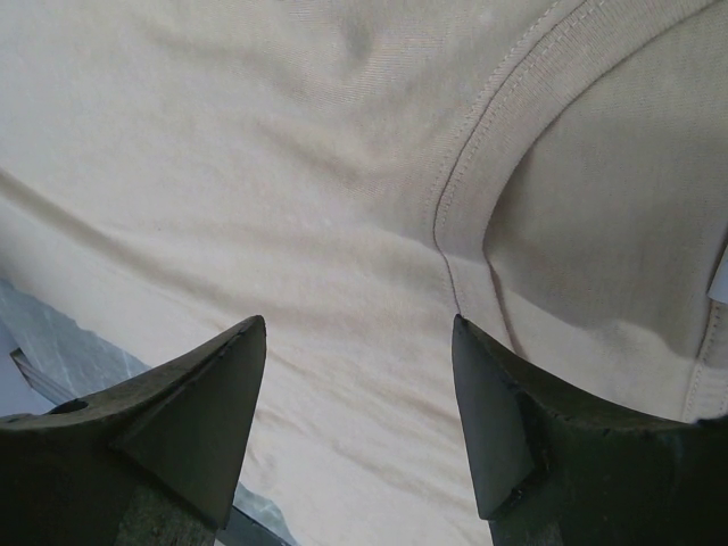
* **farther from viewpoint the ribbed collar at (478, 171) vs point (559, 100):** the ribbed collar at (478, 171)
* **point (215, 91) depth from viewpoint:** 18.8 centimetres
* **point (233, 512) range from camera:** 49.0 centimetres
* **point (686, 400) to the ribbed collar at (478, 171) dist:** 10.3 centimetres
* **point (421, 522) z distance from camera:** 28.2 centimetres
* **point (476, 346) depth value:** 11.4 centimetres
